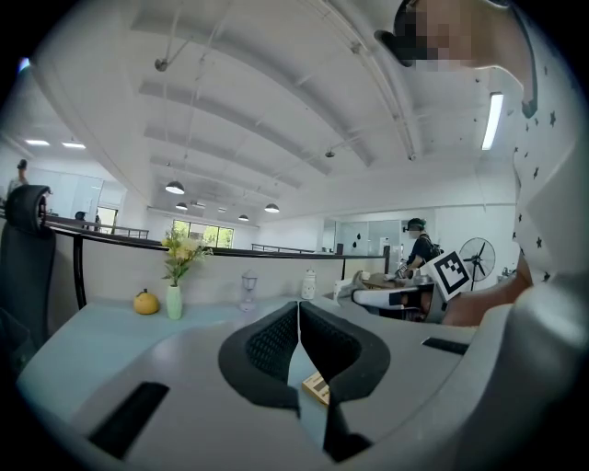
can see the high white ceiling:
1
